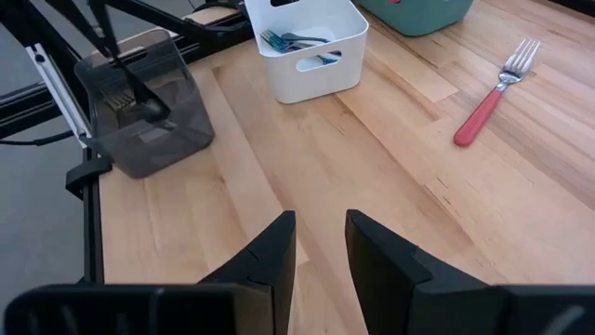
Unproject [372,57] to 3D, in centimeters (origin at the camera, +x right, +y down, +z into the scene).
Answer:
(11.8, -17.0, 45.9)

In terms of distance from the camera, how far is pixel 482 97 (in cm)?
37.6

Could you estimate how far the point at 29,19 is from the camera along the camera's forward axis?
39.4 centimetres

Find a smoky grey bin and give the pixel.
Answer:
(144, 112)

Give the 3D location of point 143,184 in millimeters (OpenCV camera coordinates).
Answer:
(-191, 20, 378)

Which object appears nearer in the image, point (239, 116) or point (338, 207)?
point (338, 207)

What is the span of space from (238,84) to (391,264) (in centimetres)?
44.6

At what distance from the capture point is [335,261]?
0.928 ft

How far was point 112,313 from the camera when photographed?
1.36 inches

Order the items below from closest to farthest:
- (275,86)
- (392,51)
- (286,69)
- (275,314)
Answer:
(275,314) < (286,69) < (275,86) < (392,51)

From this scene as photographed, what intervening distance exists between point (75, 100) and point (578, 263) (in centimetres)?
61.5

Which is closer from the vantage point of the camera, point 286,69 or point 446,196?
point 446,196

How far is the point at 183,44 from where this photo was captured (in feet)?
1.688

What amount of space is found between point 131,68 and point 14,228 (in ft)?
4.886

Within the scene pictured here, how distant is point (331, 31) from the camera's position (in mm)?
497

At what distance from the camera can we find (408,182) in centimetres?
32.0

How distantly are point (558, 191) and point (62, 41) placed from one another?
63.9cm

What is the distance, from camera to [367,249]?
3.16 inches
